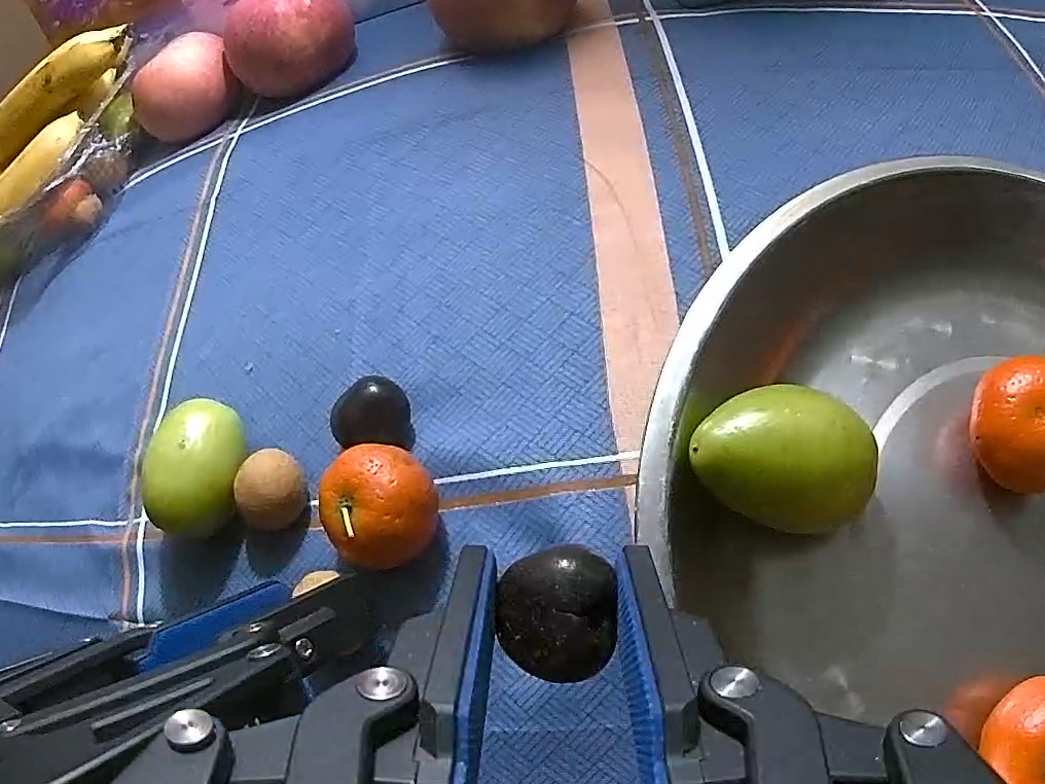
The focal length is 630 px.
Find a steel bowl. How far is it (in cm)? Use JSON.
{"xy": [885, 287], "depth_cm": 18.4}
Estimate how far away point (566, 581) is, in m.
0.114
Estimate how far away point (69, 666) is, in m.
0.117
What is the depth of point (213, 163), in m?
0.302
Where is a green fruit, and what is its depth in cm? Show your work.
Pixel: (782, 455)
Endpoints: (759, 523), (813, 389)
Size in pixels = √((813 − 759)² + (523 − 389)²) = 144 px
Real size ≈ 3.5 cm
Distance = focal length × real size ÷ size in pixels = 630 × 3.5 ÷ 144 = 15.3 cm
